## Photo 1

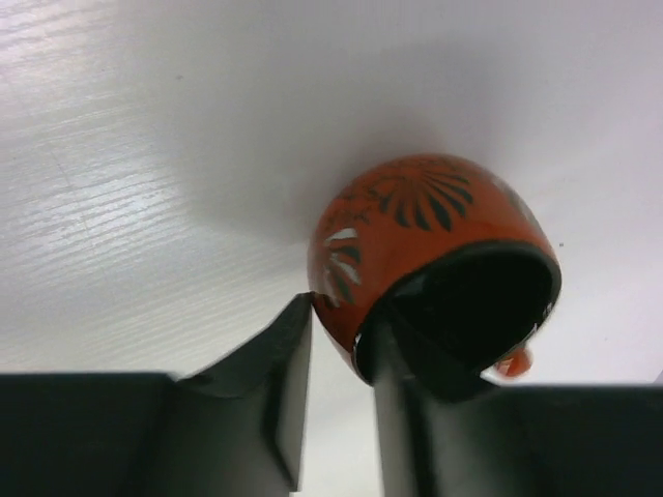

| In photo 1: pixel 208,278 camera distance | 0.160m. |
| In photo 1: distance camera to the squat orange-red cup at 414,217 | 0.113m. |
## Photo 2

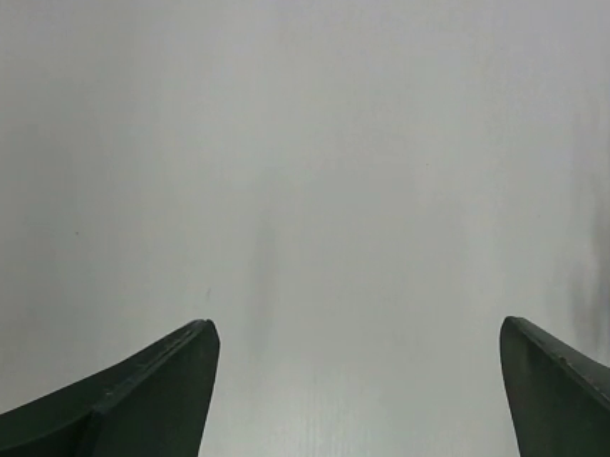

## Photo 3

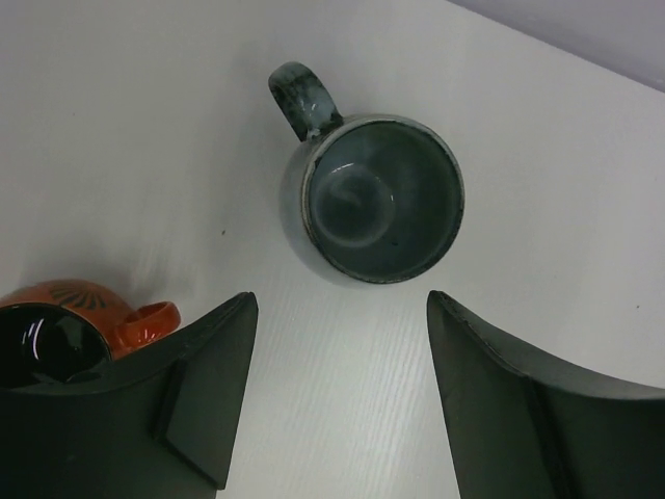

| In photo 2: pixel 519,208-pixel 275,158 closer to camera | Pixel 275,158. |
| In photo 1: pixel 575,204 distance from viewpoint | 0.205m. |
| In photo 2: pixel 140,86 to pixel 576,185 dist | 0.392m. |
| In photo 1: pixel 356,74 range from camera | 0.128m. |
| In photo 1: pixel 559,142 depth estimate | 0.175m. |
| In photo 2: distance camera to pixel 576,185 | 0.511m. |
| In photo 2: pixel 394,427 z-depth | 0.389m. |
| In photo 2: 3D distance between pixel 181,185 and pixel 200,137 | 0.037m. |
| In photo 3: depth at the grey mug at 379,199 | 0.266m. |
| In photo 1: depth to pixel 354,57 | 0.124m. |
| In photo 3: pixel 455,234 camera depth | 0.192m. |
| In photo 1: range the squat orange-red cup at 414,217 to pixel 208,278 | 0.089m. |
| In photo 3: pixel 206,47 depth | 0.249m. |
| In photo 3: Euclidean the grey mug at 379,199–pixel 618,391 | 0.215m. |
